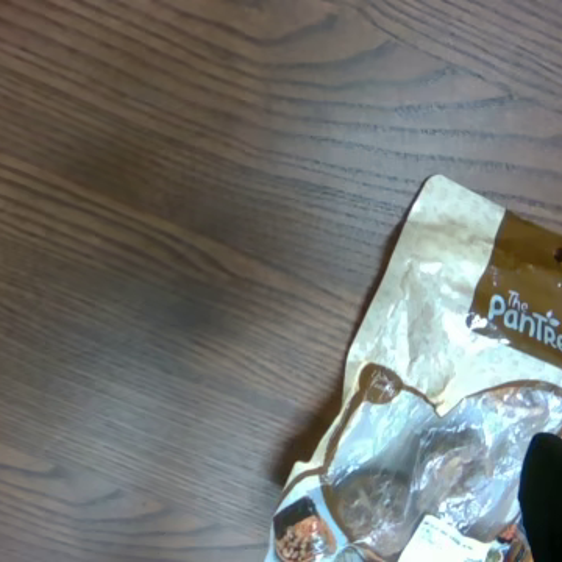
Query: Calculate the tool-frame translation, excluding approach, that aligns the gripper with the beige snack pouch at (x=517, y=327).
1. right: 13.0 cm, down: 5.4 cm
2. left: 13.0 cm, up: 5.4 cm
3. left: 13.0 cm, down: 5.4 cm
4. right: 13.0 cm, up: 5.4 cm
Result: 1
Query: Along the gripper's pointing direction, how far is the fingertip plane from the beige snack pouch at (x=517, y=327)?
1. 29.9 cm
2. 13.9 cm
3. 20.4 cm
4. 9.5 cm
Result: 2
